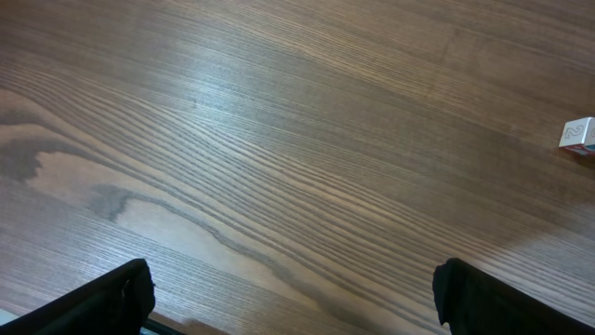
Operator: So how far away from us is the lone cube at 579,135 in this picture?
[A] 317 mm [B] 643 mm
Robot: [A]
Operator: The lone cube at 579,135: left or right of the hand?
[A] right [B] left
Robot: [A]
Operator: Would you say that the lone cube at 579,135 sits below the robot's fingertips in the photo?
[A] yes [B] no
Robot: [B]
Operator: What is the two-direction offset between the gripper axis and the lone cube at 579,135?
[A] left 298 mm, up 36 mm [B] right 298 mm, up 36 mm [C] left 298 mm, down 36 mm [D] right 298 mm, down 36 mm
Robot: [D]
